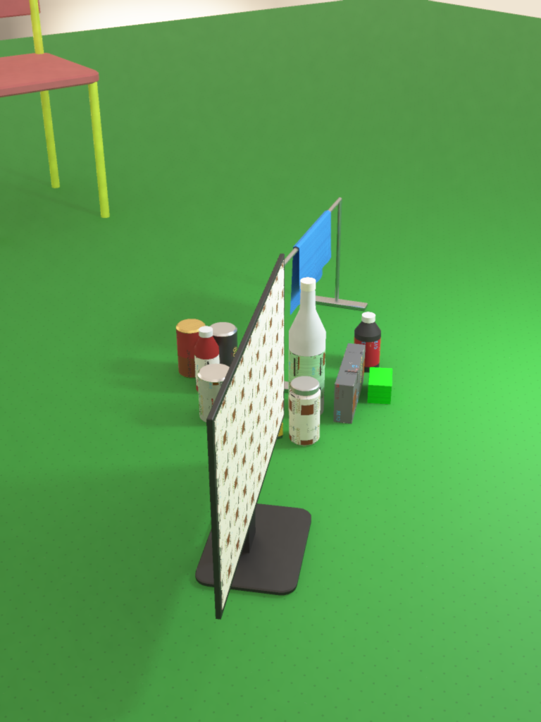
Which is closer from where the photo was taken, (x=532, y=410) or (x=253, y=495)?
(x=253, y=495)

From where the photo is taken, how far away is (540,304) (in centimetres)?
242.7

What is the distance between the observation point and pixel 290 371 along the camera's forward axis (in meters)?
1.917

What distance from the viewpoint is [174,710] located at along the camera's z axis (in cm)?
129.1

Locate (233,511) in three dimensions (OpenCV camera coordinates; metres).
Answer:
(-0.053, 0.217, 1.334)

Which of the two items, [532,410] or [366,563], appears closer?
[366,563]

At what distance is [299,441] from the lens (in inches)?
72.82

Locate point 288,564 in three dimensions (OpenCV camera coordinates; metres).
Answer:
(0.030, 0.339, 1.538)

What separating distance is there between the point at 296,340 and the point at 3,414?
0.650 meters

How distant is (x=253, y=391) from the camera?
1414mm

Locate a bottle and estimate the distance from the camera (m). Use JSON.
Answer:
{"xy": [369, 339], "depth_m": 2.077}

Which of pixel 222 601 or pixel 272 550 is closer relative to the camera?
pixel 222 601

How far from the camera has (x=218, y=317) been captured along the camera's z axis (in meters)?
2.371

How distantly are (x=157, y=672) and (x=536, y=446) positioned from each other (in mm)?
907

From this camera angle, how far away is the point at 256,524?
1.630 m

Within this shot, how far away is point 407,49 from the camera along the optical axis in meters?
5.495

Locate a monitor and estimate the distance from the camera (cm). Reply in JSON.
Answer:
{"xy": [246, 464], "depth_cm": 140.5}

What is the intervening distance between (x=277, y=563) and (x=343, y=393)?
469mm

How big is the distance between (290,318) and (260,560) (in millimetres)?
932
